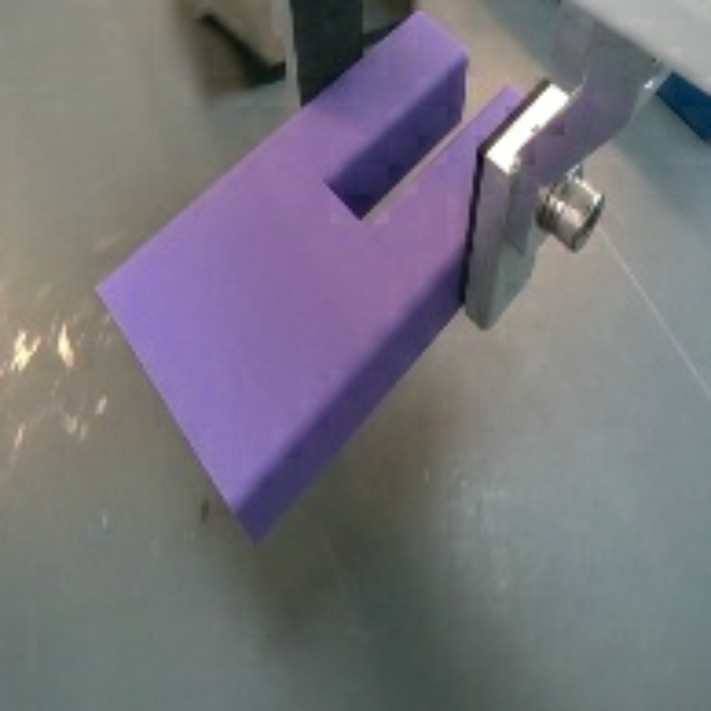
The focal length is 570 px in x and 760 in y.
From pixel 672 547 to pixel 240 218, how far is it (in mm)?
156

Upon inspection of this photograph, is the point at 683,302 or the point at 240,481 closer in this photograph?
the point at 240,481

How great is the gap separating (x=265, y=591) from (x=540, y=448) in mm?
98

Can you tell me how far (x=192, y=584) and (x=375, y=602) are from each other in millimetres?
56

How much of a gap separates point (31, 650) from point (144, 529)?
0.038 metres

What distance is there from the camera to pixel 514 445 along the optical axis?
197 mm

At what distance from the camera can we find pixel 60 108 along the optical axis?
261 mm

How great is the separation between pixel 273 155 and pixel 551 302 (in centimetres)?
12.7

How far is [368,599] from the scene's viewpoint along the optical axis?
0.178 meters

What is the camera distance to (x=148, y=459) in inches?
7.70

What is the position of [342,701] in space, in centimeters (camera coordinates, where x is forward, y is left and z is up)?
(16.7, 0.3, -7.4)

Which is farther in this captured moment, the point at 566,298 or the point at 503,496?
the point at 566,298

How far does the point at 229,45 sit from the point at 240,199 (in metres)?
0.171

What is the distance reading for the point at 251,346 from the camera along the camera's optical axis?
0.400ft

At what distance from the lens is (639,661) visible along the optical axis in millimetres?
170

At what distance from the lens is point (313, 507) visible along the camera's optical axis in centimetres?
18.9

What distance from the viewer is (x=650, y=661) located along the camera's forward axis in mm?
170

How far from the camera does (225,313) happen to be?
0.125 m

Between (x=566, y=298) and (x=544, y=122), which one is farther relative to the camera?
(x=566, y=298)

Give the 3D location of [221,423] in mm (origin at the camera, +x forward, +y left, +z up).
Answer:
(116, 27, -10)

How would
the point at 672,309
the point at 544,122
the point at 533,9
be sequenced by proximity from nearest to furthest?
the point at 544,122 < the point at 672,309 < the point at 533,9

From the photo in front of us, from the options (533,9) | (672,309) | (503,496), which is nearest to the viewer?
(503,496)

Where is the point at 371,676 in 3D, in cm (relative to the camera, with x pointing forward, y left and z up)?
(17.0, -0.5, -7.0)
